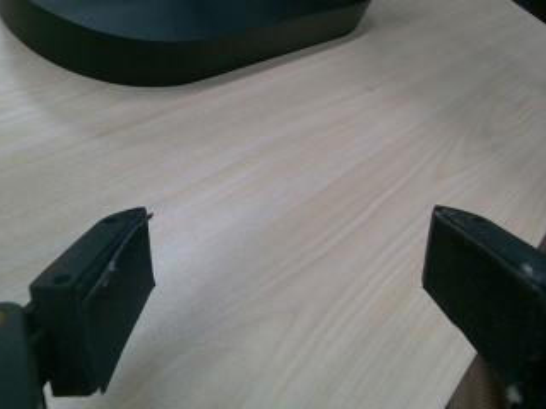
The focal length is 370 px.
How much extra depth does pixel 280,26 have over pixel 168,210? Tell me briefly.
About 3 inches.

Estimate depth: pixel 533,97. Tell me briefly.
Around 14 inches.

What's the distance to pixel 335,213 from the camera position? Tell me briefly.
8 inches.

Estimate depth: pixel 459,275. Answer in a sentence.
I'd estimate 3 inches.

Can you tell how far pixel 509,150 is from the camera? Answer in a sentence.
It's about 12 inches away.

Estimate the camera's range to pixel 277,55. Tell me briefly.
10 inches.

